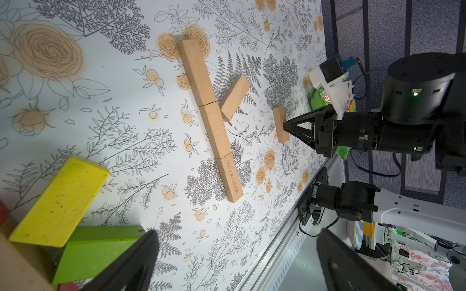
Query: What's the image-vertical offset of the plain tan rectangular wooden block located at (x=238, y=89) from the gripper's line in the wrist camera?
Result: up: 4.4 centimetres
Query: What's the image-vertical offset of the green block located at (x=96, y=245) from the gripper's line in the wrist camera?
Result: down: 4.3 centimetres
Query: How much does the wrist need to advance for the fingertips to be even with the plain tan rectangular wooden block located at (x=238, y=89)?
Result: roughly 20.6 centimetres
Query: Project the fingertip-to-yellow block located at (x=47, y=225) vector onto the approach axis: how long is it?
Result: roughly 1.8 centimetres
